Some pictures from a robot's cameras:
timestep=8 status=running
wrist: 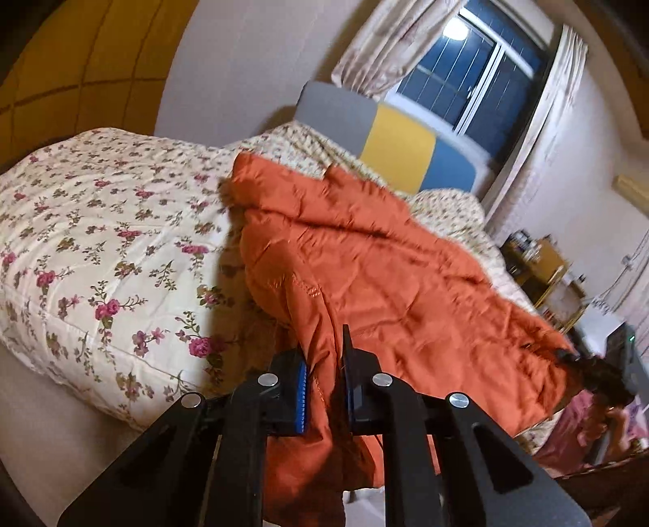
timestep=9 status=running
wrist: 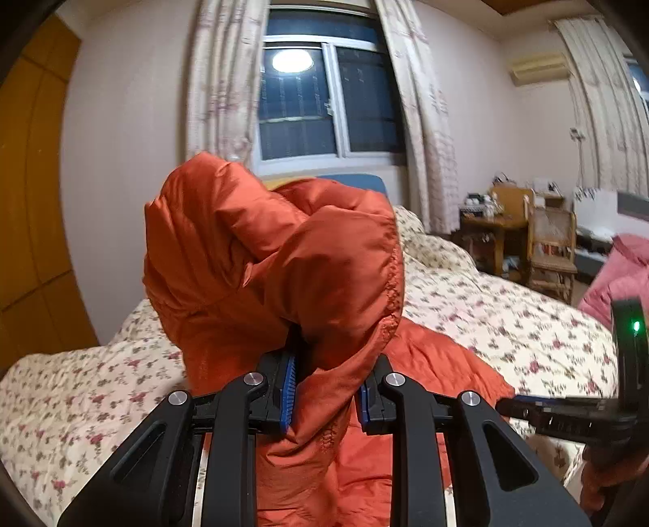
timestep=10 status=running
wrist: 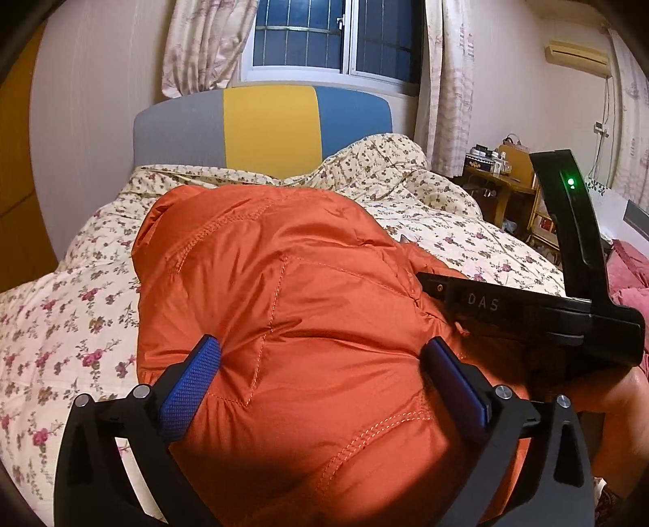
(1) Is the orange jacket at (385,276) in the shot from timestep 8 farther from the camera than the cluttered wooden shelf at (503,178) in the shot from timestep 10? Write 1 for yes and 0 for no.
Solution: 0
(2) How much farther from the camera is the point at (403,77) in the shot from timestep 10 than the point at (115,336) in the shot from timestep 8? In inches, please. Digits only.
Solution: 40
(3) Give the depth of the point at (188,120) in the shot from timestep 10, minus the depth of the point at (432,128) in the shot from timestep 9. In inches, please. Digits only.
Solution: -22
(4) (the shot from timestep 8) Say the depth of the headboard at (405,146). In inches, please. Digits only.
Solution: 45
